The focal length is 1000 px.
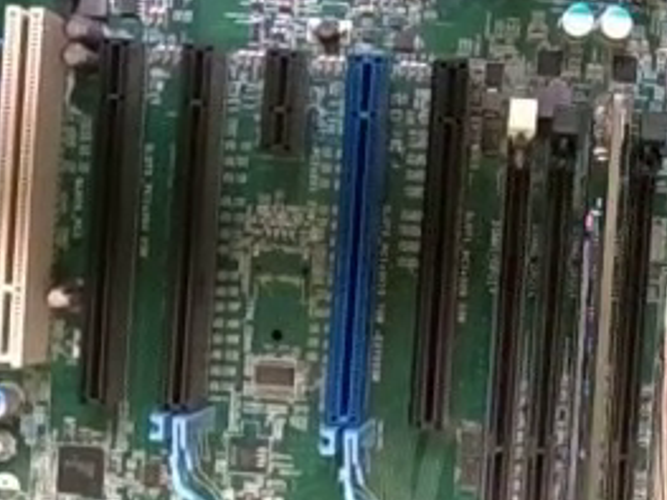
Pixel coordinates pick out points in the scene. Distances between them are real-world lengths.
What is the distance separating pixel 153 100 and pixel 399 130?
0.06 meters

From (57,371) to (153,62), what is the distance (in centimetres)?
8.2

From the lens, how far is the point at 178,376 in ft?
0.82

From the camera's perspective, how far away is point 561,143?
0.24 meters

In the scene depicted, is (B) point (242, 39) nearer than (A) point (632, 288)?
No

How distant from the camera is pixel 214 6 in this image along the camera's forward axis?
10.25 inches

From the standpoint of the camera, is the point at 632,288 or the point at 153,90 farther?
the point at 153,90

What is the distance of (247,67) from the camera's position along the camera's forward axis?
25.9cm

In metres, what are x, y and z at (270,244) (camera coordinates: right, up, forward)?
(-0.015, 0.001, 0.257)

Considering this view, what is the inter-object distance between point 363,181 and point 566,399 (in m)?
0.07

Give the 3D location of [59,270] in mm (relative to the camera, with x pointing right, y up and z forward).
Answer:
(-68, -5, 265)

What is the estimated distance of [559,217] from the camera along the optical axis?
0.24 m

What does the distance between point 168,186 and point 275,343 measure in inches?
1.88

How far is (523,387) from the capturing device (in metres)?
0.24

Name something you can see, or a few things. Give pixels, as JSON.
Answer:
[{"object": "ram", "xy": [594, 303]}]

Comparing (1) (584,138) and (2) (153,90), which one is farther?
(2) (153,90)

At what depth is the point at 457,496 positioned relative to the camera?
248 millimetres

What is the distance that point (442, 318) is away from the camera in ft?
0.79
